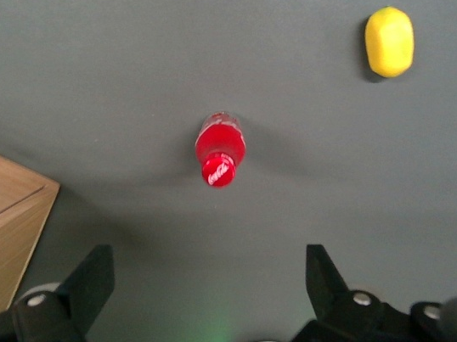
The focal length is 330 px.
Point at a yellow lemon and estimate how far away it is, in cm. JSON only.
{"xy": [390, 41], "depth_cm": 38.0}
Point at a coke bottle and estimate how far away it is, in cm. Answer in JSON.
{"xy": [220, 149], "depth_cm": 29.5}
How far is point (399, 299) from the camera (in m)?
0.512
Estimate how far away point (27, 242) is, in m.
0.429
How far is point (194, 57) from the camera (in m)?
0.431
